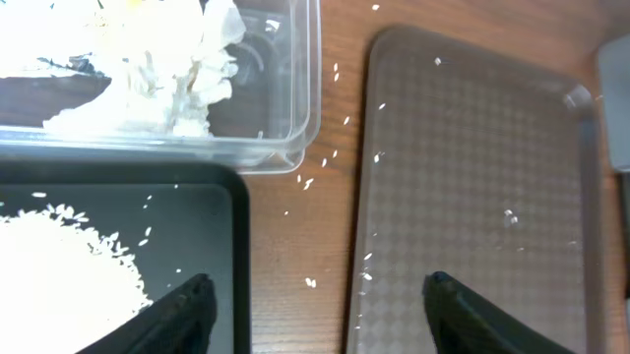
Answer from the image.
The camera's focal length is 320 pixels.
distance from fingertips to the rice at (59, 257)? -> About 20.9 cm.
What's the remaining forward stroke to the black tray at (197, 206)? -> 13.8 cm or so.
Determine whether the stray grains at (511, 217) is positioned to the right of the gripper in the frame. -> Yes
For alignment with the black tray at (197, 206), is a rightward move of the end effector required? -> No
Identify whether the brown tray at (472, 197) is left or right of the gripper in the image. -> Right.
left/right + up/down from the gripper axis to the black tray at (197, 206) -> In the gripper's own frame, pointing the fingers straight at the black tray at (197, 206) calls for a shift of 9.1 cm to the left and 5.5 cm down.
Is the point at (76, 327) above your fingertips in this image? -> No.
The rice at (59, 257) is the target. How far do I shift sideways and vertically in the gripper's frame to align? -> In the gripper's frame, pointing the fingers straight at the rice at (59, 257) calls for a shift of 17.2 cm to the left and 7.0 cm down.
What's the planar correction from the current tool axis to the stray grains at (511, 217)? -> The gripper should go 20.6 cm to the right and 11.4 cm down.
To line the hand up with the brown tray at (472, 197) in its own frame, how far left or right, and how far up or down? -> To line the gripper up with the brown tray at (472, 197) in its own frame, it should move 15.9 cm to the right and 8.9 cm down.
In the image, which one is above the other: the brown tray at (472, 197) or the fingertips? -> The brown tray at (472, 197) appears above the fingertips in the image.
